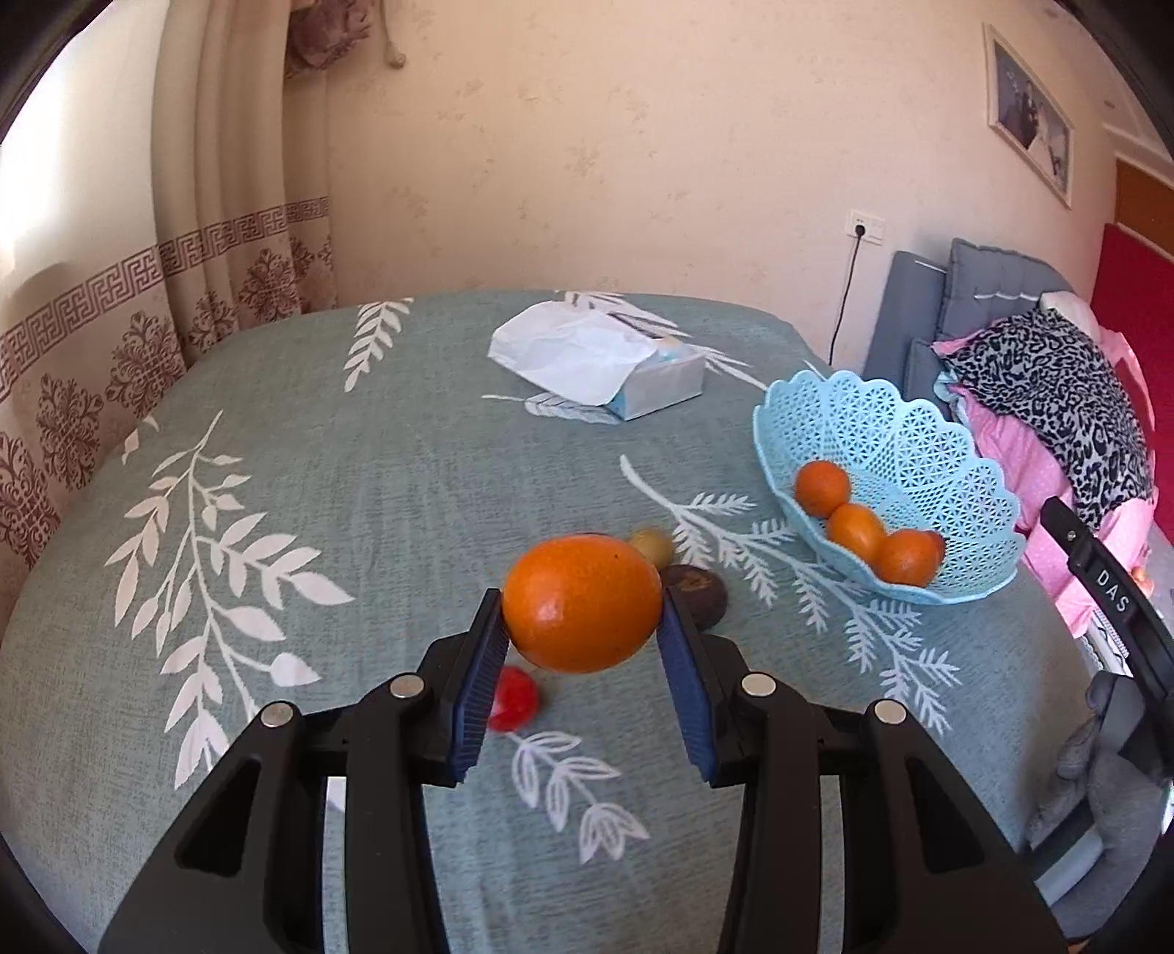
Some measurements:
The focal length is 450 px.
Would swinging the camera left bring the light blue lattice basket at (915, 468) closer to the middle of the image? No
With equal real widths, which would appear narrower in the image: the orange fruit at (580, 601) or the red round fruit at (515, 700)? The red round fruit
